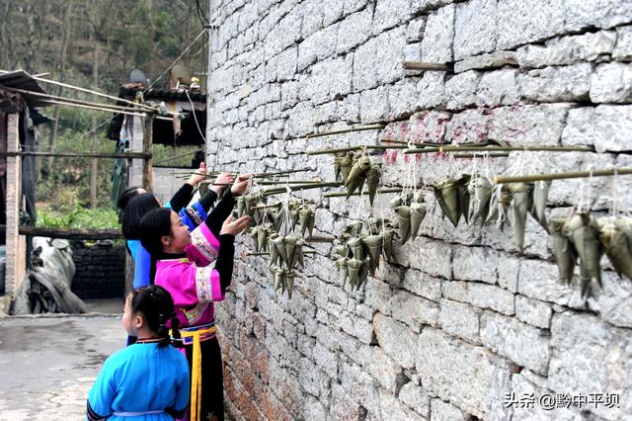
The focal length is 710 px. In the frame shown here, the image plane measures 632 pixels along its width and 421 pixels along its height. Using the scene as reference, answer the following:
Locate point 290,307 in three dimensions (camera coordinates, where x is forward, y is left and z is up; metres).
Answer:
(4.36, 0.15, -0.60)

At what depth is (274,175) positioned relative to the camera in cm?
423

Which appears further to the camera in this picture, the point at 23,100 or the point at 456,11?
the point at 23,100

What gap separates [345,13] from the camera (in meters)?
3.64

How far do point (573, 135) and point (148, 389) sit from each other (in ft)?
7.70

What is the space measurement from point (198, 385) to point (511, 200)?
2619mm

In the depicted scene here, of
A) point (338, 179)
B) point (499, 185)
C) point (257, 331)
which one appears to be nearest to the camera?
point (499, 185)

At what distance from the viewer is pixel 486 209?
7.16ft

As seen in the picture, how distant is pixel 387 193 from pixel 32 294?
32.8 ft

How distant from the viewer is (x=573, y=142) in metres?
2.03

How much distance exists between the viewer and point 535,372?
2.13 m

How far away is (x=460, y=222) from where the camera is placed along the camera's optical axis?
8.28ft

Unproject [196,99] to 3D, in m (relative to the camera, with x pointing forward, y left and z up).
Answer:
(11.73, 1.97, 1.83)

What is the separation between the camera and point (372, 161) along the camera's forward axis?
319cm

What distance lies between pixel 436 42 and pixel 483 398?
1338 mm

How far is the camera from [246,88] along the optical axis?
546 cm

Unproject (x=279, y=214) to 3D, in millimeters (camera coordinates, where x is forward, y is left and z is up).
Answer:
(3533, 179, -22)

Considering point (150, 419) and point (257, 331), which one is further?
point (257, 331)

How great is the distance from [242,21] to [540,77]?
381cm

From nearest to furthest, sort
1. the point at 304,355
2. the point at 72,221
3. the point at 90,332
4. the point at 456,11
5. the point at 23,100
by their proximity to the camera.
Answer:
the point at 456,11 → the point at 304,355 → the point at 90,332 → the point at 23,100 → the point at 72,221

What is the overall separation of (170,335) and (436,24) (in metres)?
2.18

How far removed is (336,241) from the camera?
3605 mm

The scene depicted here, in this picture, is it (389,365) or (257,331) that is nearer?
(389,365)
